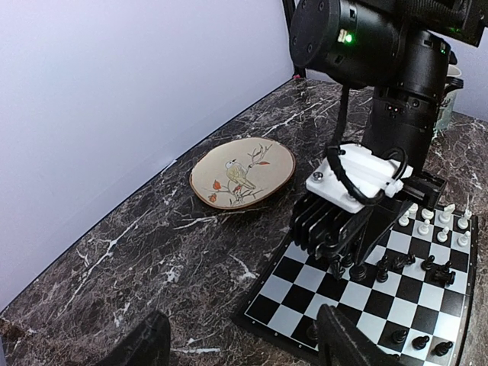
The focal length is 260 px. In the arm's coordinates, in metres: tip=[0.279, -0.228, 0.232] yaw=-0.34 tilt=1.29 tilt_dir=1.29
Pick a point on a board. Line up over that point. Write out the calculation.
Board: pixel (305, 286)
Where the gripper would land: below the image
Gap right in the image ≈ 0.037 m
Gap up in the image ≈ 0.112 m
Image right, in the arm's axes = (cos(yaw), sin(yaw)) = (cos(-0.34), sin(-0.34)) = (0.943, -0.333)
Image up, in the arm's axes = (-sin(yaw), cos(yaw)) = (0.333, 0.943)
Move = gap right × image right + gap up × image up = 0.037 × (0.943, -0.333) + 0.112 × (0.333, 0.943) = (0.072, 0.093) m
Target = tip + move = (0.279, -0.228) + (0.072, 0.093) = (0.351, -0.135) m
Length of the move = √(0.072² + 0.093²) = 0.118 m
Lined up already (within 0.02 m)? 0.118 ≥ 0.02, so no
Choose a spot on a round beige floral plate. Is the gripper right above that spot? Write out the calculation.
Round beige floral plate: pixel (242, 171)
Where the gripper would land: below the image
Gap right in the image ≈ -0.039 m
Gap up in the image ≈ 0.363 m
Image right, in the arm's axes = (cos(yaw), sin(yaw)) = (cos(-0.34), sin(-0.34)) = (0.943, -0.333)
Image up, in the arm's axes = (-sin(yaw), cos(yaw)) = (0.333, 0.943)
Move = gap right × image right + gap up × image up = -0.039 × (0.943, -0.333) + 0.363 × (0.333, 0.943) = (0.084, 0.355) m
Target = tip + move = (0.279, -0.228) + (0.084, 0.355) = (0.363, 0.127) m
Length of the move = √(0.084² + 0.355²) = 0.365 m
Lined up (within 0.02 m)? 0.365 ≥ 0.02, so no
